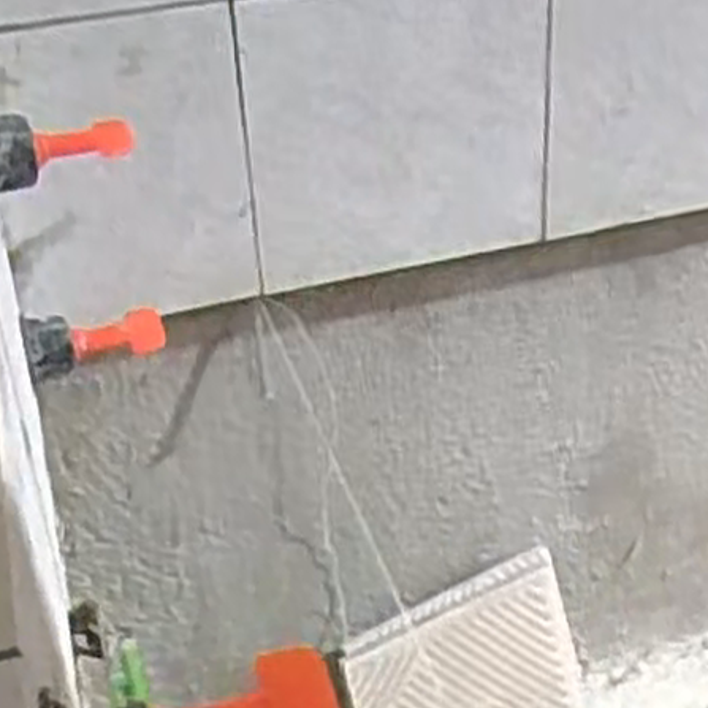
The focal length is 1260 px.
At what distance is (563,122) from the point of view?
2.043 feet

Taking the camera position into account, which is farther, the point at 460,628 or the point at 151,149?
the point at 460,628

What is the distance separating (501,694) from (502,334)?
0.758ft

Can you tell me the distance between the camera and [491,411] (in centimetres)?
74.0

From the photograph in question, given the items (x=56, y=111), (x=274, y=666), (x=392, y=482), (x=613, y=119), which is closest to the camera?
(x=274, y=666)

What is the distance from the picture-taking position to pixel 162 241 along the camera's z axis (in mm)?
589

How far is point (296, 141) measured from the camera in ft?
1.924

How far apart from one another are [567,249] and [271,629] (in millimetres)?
295

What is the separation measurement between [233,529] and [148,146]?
25.3 cm

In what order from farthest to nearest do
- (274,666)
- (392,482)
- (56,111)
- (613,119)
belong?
1. (392,482)
2. (613,119)
3. (56,111)
4. (274,666)

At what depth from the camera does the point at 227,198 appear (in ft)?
1.928

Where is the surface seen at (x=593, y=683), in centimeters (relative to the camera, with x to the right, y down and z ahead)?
(16.7, 23.0, 88.9)

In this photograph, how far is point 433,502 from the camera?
762 mm

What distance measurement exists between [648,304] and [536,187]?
0.136 metres

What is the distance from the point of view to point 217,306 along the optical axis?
622 millimetres

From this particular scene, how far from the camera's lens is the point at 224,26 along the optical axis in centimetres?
53.9

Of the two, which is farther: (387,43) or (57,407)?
(57,407)

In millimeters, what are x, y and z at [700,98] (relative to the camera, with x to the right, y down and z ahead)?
(180, -132, 646)

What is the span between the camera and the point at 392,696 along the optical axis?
2.459 ft

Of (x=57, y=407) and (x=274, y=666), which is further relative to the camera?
(x=57, y=407)

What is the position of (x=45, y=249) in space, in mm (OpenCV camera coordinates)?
(-140, -47, 573)

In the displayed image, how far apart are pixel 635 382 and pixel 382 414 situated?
16.1cm

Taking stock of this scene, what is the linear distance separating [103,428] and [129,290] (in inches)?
3.80
